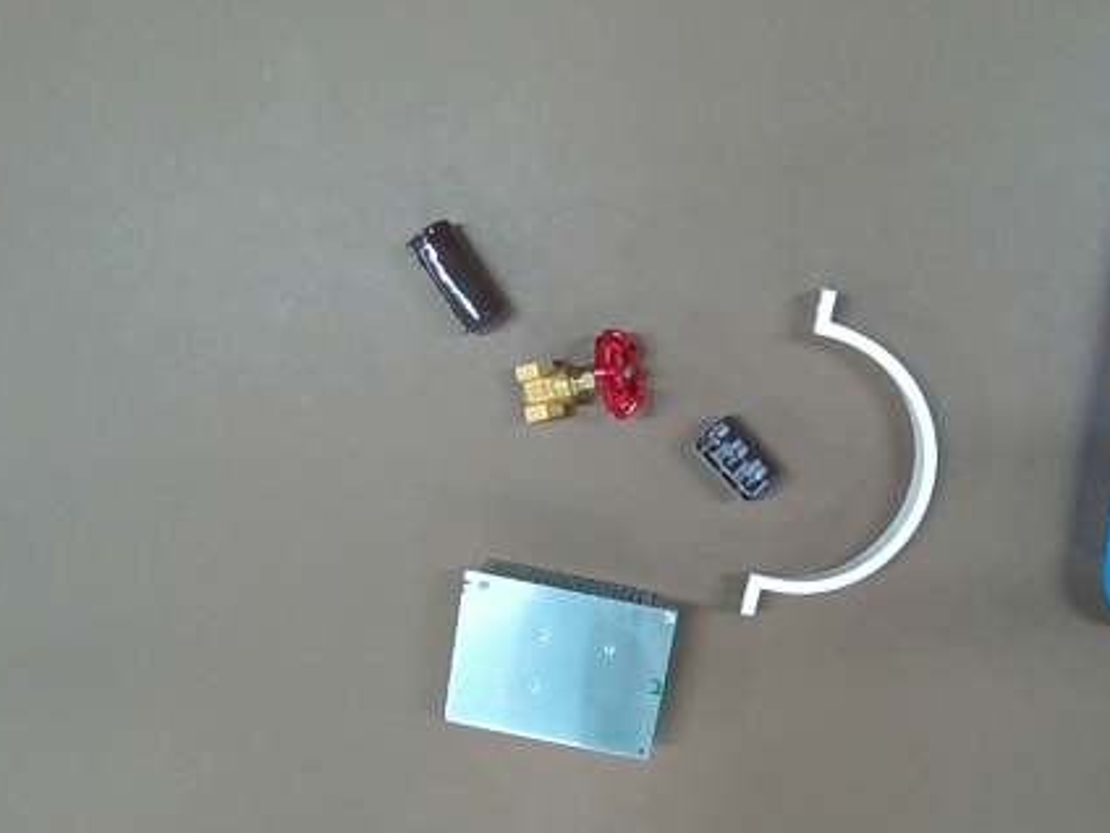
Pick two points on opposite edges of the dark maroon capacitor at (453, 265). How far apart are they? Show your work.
Actual size ≈ 6.4 cm
Endpoints: (427, 226), (491, 322)
Apparent size = sqrt((491 - 427)^2 + (322 - 226)^2) = 115 px
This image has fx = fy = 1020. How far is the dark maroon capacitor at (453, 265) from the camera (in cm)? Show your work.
Depth = focal length * actual size / apparent size = 1020 * 6.4 / 115 = 56.8 cm
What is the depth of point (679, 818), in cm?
67.0
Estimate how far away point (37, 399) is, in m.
0.638
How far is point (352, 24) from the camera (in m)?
0.583
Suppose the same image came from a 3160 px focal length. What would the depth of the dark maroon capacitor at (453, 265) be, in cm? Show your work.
Depth = focal length * actual size / apparent size = 3160 * 6.4 / 115 = 175.9 cm
